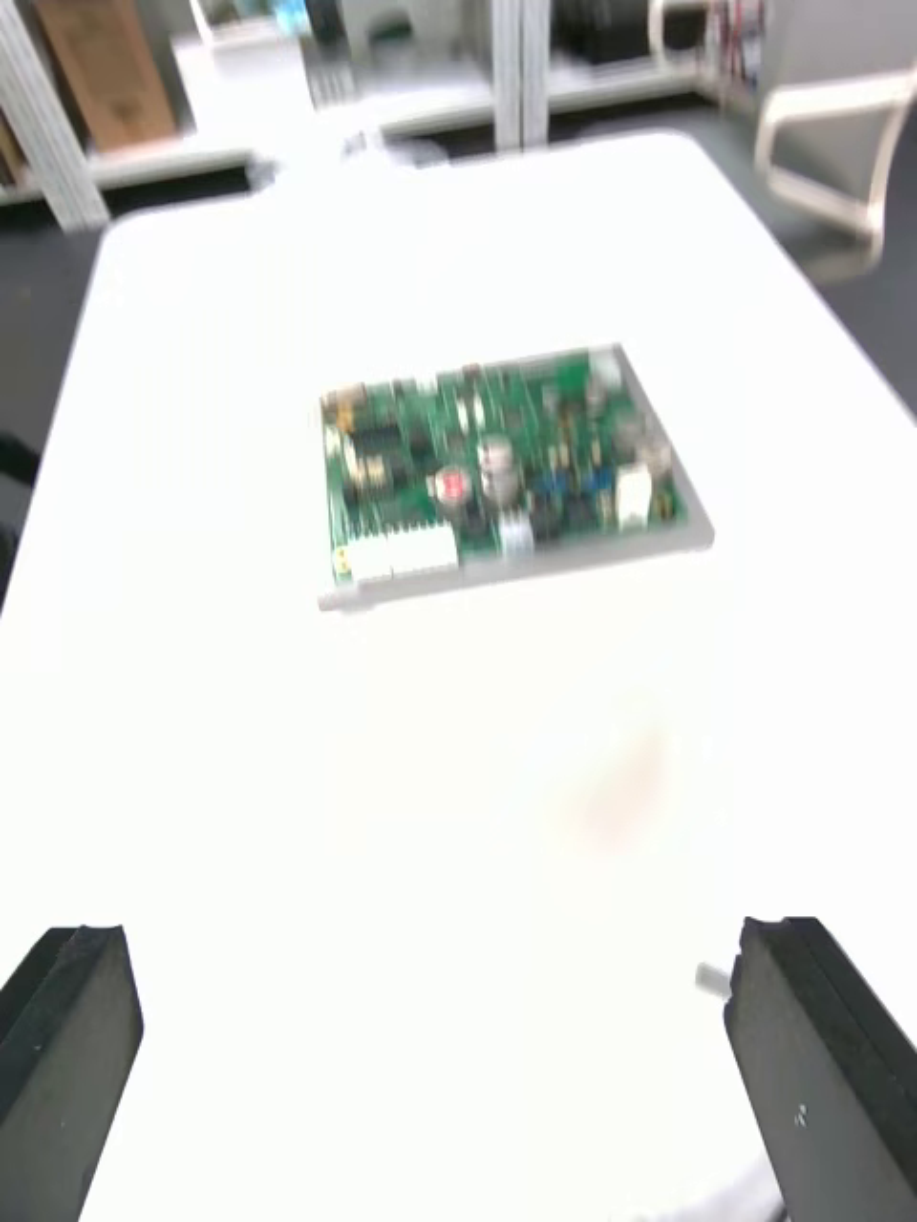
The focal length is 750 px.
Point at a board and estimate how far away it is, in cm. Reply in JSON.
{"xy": [472, 472], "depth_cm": 39.6}
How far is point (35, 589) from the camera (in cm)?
56.9
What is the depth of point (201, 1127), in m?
0.360
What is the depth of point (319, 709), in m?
0.493
